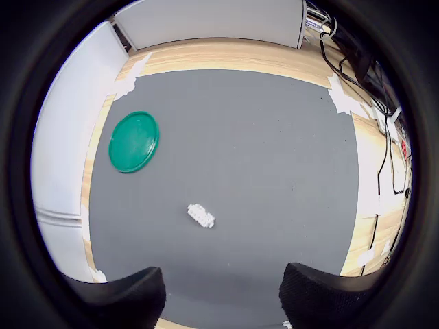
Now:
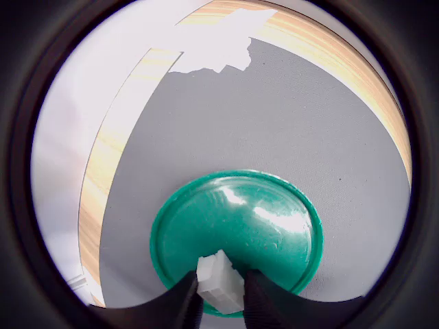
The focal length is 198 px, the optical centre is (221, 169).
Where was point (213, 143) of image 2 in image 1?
[125, 114]
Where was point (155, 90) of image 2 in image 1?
[110, 108]
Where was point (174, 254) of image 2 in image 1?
[116, 149]
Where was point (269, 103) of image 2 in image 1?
[138, 96]
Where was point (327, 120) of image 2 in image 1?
[157, 90]
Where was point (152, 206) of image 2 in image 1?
[111, 139]
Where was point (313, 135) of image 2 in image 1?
[151, 97]
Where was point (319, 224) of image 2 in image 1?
[153, 118]
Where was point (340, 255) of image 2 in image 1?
[175, 128]
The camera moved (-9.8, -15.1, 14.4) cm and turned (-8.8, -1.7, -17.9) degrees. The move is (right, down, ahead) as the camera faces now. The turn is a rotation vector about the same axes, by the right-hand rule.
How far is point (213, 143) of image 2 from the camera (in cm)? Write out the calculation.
In image 1: (125, 114)
Lens distortion: too large to triangulate
Depth ≈ 9.1 cm
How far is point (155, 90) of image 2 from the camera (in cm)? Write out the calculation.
In image 1: (110, 108)
Lens distortion: too large to triangulate
Depth ≈ 9.7 cm
